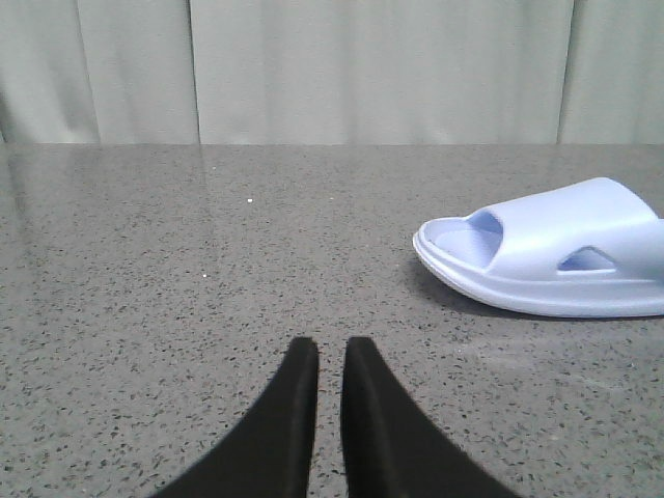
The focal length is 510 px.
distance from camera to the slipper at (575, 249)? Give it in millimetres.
275 mm
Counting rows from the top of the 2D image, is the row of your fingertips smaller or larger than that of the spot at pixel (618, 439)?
Smaller
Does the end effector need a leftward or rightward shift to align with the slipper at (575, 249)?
Right
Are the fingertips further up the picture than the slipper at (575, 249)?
No
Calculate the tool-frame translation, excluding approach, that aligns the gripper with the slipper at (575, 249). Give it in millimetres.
132 mm right, 35 mm down
